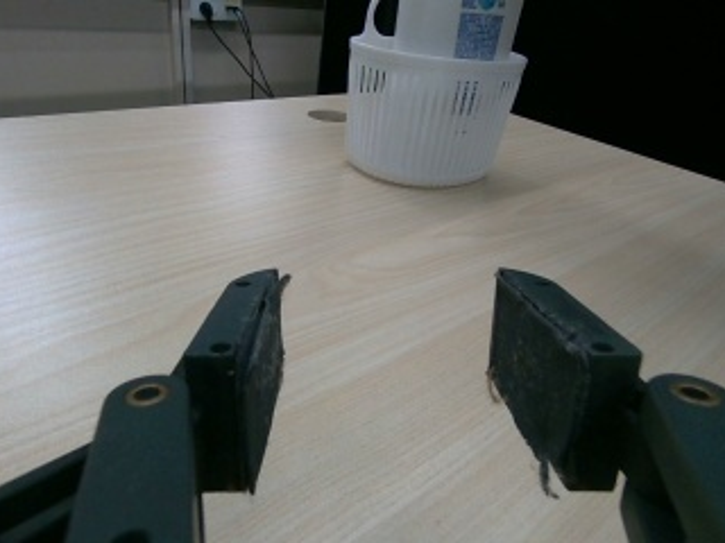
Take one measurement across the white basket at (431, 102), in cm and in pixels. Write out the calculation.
True size ≈ 12.2 cm
Edges: (350, 79), (501, 133)
Size in the image = sqrt((501 - 350)^2 + (133 - 79)^2) = 160 px
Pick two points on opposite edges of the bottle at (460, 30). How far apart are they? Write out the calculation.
True size ≈ 8.5 cm
Edges: (397, 30), (515, 30)
Size in the image = 515 - 397 = 118 px
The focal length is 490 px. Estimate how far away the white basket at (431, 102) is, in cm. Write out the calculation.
Distance = focal length * true size / size in the image = 490 * 12.2 / 160 = 37.4 cm
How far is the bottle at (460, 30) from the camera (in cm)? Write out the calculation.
Distance = focal length * true size / size in the image = 490 * 8.5 / 118 = 35.3 cm
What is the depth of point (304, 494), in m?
0.153
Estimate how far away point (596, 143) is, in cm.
55.7
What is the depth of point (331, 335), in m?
0.220
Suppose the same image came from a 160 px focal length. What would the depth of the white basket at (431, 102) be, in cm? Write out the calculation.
Distance = focal length * true size / size in the image = 160 * 12.2 / 160 = 12.2 cm
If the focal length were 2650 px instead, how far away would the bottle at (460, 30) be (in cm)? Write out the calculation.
Distance = focal length * true size / size in the image = 2650 * 8.5 / 118 = 190.9 cm
